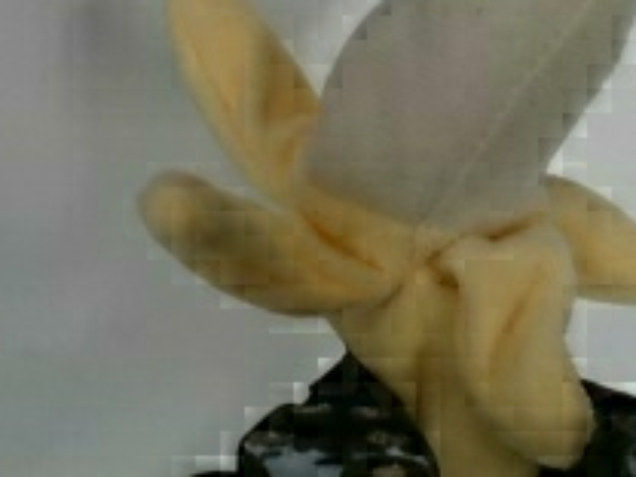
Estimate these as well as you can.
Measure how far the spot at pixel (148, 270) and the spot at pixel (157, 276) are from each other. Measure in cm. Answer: 0.3 centimeters
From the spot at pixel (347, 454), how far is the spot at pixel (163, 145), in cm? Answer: 14.1 centimeters
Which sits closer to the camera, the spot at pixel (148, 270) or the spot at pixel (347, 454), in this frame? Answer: The spot at pixel (347, 454)
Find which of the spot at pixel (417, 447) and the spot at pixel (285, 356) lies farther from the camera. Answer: The spot at pixel (285, 356)
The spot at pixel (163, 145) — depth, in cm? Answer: 24.8 centimeters
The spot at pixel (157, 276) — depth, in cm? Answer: 24.7 centimeters
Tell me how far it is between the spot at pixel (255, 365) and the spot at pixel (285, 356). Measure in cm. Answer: 0.8 centimeters
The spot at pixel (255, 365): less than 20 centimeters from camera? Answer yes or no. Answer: No
